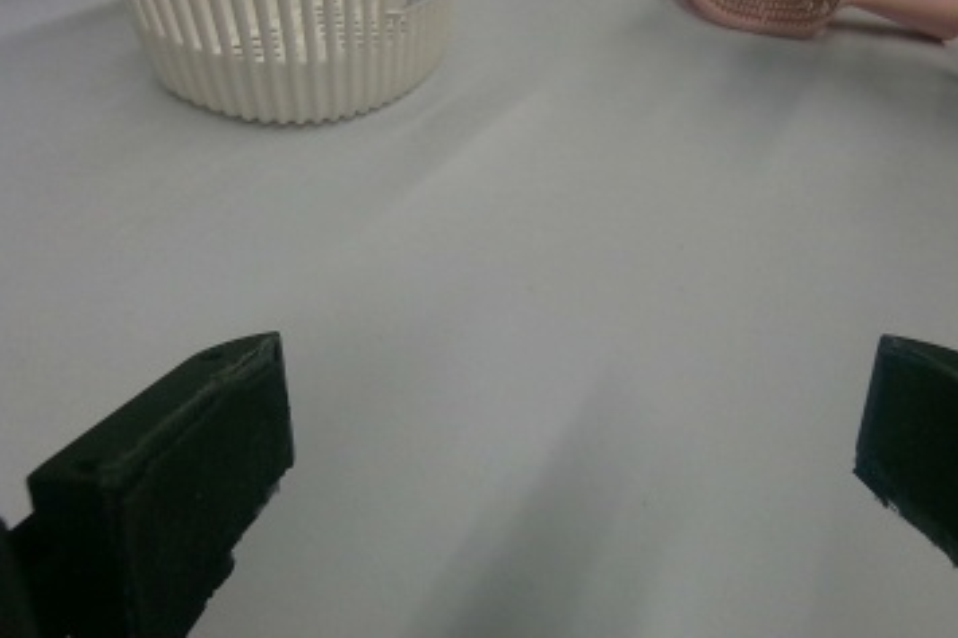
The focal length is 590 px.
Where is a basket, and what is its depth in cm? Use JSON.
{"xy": [297, 57], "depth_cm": 22.9}
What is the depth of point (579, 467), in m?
0.18
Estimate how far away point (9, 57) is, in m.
0.26
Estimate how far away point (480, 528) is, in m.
0.16
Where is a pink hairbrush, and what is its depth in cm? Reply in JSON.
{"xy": [773, 20], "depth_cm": 40.6}
